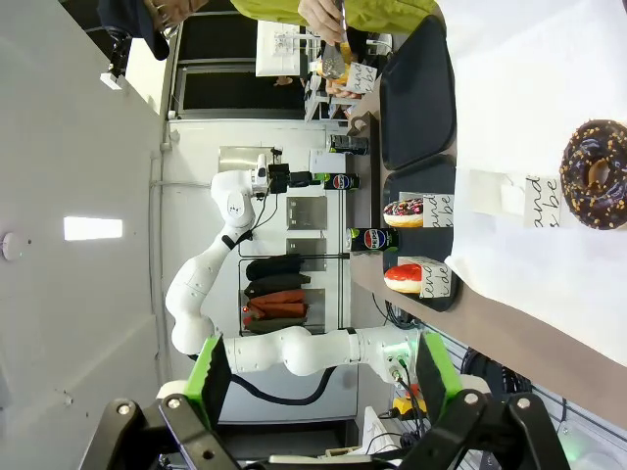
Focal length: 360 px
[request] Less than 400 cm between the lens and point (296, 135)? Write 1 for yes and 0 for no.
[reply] 1
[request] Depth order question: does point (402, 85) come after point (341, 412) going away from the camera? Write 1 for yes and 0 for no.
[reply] 0
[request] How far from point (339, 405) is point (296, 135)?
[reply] 245 cm
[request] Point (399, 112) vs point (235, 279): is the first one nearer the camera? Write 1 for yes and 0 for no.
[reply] 1
